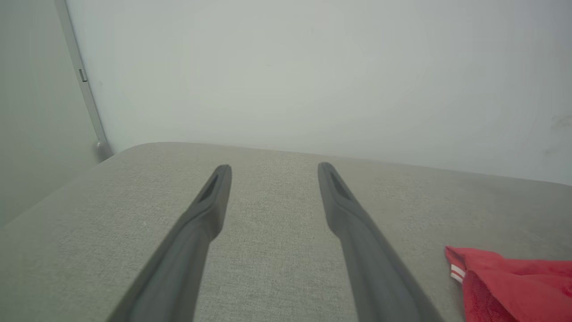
Operator: Quick one: how much further out is point (x=343, y=27) than point (x=261, y=283)? Tell me briefly.
Robot: About 314 mm.
Operator: Along the camera's viewing axis, how much farther is point (x=405, y=135) than point (x=86, y=296)? Answer in a sentence.
Robot: Depth difference is 438 mm.
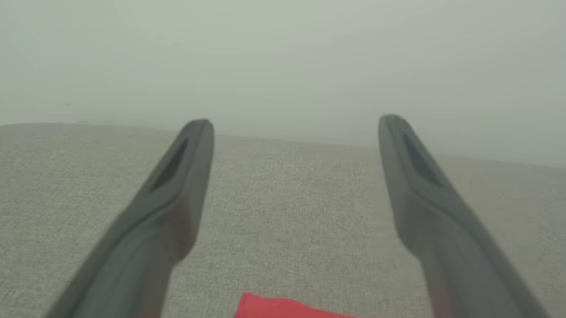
Operator: Quick one: how much further out is point (x=86, y=88) than point (x=265, y=151)? Tell me briefly.
Robot: About 205 mm.
Operator: Along the camera's viewing axis, how much farther is point (x=55, y=259) than point (x=85, y=283)? Answer in a sentence.
Robot: Depth difference is 260 mm.
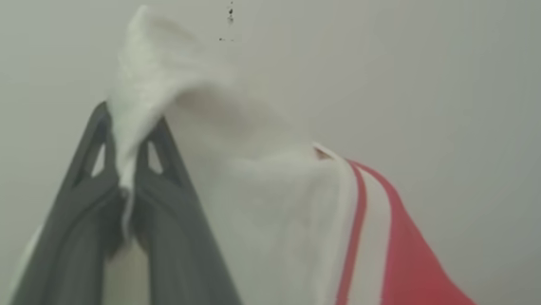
Operator: Along the camera's viewing axis, how much farther is point (x=513, y=131) than point (x=121, y=0)? Answer in a sentence.
Robot: Depth difference is 107 mm.
